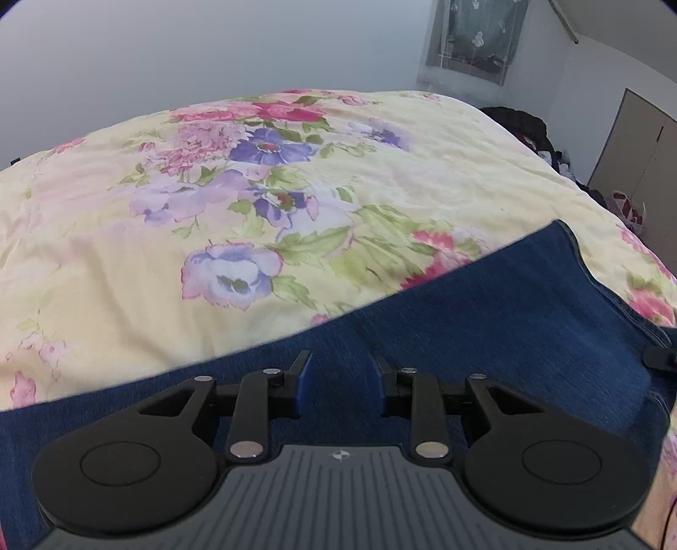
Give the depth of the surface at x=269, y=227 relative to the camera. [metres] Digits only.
0.26
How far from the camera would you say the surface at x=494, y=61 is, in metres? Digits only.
1.69
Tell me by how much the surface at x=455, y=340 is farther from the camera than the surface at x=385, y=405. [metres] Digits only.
0.10
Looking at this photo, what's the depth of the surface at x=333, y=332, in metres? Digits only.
0.19
